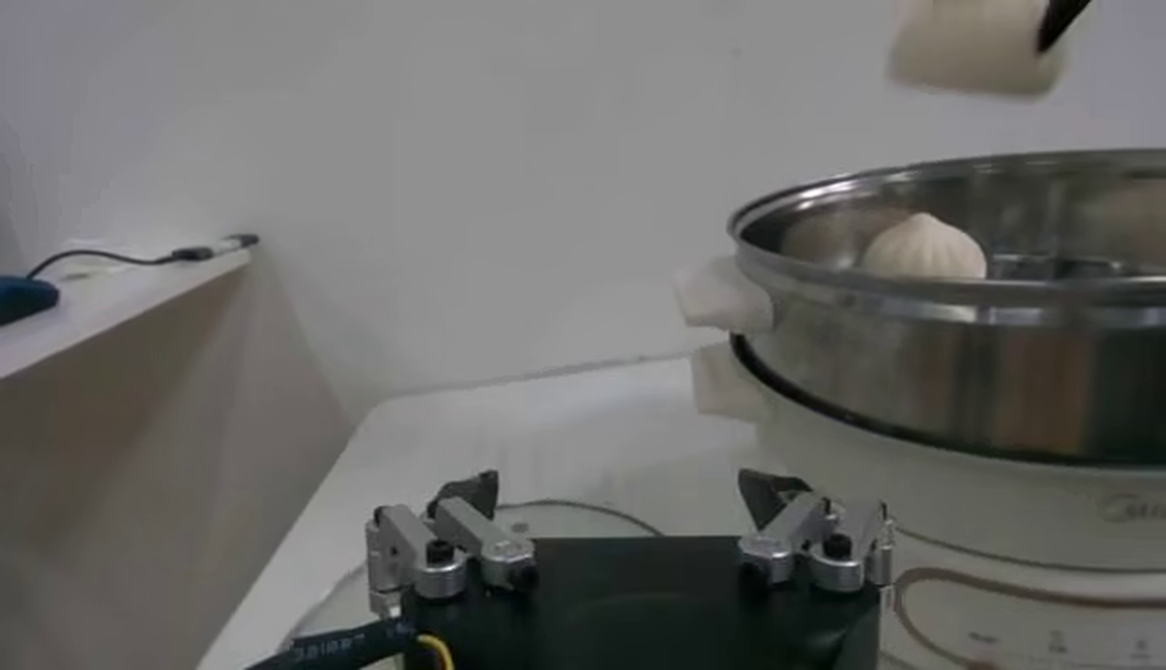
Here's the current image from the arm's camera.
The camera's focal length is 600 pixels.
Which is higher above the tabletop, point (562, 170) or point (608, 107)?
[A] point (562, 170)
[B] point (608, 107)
[B] point (608, 107)
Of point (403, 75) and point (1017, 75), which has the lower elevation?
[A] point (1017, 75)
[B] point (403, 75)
[A] point (1017, 75)
